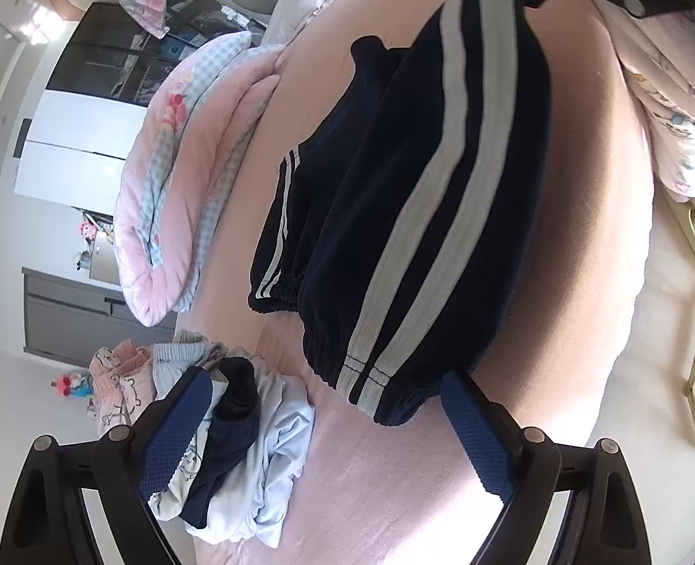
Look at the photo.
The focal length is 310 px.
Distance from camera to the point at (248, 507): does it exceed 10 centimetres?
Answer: Yes
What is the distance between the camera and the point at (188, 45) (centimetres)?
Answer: About 147.4 centimetres
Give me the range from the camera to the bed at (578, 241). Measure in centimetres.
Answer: About 10.6 centimetres
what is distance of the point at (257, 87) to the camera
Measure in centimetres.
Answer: About 69.3 centimetres
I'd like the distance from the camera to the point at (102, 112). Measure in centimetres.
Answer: About 130.7 centimetres
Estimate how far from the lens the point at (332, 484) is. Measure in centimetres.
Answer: About 19.3 centimetres
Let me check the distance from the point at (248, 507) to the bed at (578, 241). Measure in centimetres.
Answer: About 30.6 centimetres
